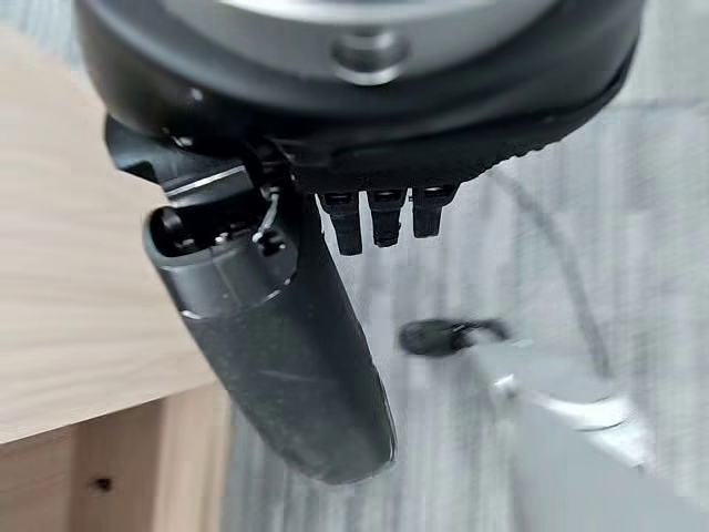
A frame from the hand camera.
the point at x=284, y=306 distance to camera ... 72 millimeters
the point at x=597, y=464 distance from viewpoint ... 227 millimeters
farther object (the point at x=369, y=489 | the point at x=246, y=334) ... the point at x=369, y=489
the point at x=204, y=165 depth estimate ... 61 millimeters
